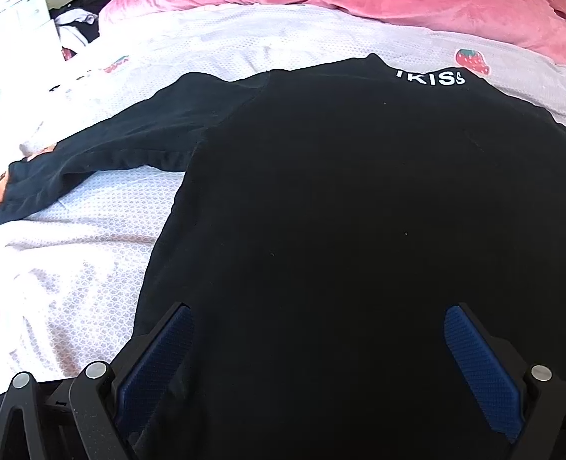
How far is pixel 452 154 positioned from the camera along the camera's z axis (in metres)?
0.228

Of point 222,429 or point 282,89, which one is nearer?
point 222,429

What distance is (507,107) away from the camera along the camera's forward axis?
0.885 ft

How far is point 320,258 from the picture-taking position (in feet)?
0.586

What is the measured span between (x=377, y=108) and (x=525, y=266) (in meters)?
0.194

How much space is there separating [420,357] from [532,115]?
0.325 m

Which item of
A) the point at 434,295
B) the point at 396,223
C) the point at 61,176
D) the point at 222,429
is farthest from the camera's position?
the point at 61,176

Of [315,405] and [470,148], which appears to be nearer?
[315,405]

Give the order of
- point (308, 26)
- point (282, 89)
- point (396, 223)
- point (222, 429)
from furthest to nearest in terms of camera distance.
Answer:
point (308, 26) → point (282, 89) → point (396, 223) → point (222, 429)

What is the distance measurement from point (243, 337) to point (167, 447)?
0.251 feet

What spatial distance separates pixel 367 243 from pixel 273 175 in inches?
3.28

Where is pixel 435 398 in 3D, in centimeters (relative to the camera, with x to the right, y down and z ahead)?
(7.5, 8.7, 12.7)

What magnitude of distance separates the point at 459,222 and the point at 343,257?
8.8 centimetres

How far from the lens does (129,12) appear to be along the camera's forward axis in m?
0.683

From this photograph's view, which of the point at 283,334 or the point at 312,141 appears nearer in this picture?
the point at 283,334

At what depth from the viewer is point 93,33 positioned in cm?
119.2

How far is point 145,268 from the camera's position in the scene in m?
0.190

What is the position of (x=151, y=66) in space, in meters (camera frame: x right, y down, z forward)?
(-0.206, -0.241, 0.389)

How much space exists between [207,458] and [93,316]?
0.114 meters

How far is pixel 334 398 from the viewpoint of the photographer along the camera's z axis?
134 mm

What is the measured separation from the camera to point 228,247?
18.4cm

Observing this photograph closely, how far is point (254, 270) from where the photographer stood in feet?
0.575

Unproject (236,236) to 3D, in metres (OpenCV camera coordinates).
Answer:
(-0.028, 0.004, 0.188)
